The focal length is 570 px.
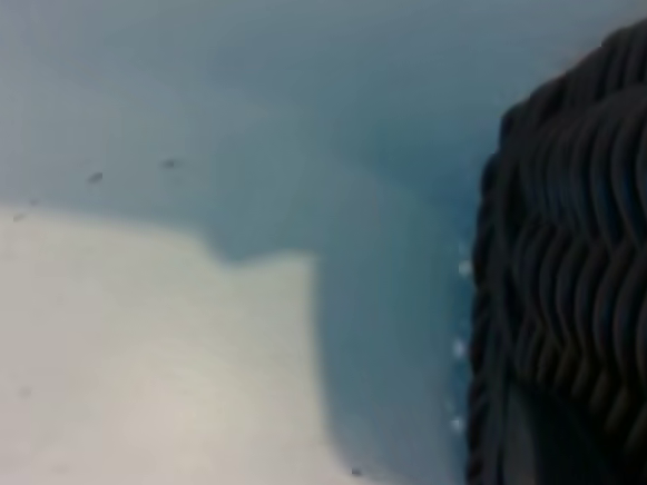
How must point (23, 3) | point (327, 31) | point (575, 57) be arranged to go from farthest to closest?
point (575, 57) > point (327, 31) > point (23, 3)

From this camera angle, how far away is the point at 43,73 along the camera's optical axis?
0.403 ft

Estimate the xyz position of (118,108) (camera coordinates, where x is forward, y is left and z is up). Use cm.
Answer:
(12.9, 4.6, 3.0)

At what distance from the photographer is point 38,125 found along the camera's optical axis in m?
0.125

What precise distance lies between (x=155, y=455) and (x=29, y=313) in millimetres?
48

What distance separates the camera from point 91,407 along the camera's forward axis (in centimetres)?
14.1

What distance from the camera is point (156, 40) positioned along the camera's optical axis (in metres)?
0.128

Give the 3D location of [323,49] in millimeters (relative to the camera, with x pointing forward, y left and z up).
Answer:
(140, 0, 47)

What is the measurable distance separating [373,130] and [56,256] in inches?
3.23

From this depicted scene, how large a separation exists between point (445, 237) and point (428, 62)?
48 mm

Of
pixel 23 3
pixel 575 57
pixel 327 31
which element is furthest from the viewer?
pixel 575 57

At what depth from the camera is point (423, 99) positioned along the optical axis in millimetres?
151

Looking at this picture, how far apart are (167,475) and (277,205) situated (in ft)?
0.247

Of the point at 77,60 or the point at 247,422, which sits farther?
the point at 247,422

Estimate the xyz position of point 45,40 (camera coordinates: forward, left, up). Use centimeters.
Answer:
(12.2, 5.9, 4.3)

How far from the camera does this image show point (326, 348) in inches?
6.20

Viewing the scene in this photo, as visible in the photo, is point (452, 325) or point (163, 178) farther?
point (452, 325)

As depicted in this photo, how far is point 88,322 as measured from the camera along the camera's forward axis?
137 millimetres

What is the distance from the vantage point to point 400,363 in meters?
0.165

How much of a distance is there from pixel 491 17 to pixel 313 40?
0.050 metres

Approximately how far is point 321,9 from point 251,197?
0.049 m

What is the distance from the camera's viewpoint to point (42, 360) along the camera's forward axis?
0.135 meters
